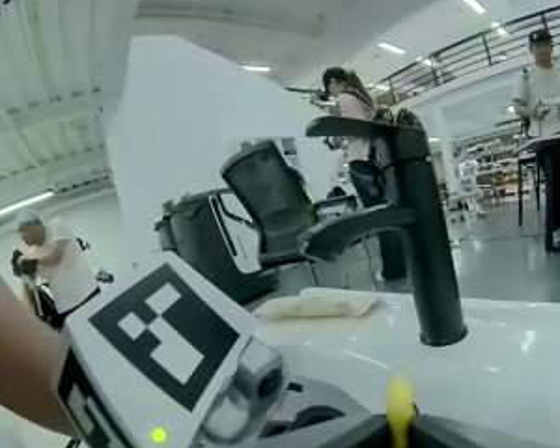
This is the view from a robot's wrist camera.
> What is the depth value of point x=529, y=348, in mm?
133
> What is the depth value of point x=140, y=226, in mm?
3040
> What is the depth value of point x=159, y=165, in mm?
3406
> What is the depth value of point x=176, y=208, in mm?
2702
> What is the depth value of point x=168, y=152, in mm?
3534
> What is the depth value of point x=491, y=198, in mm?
3795
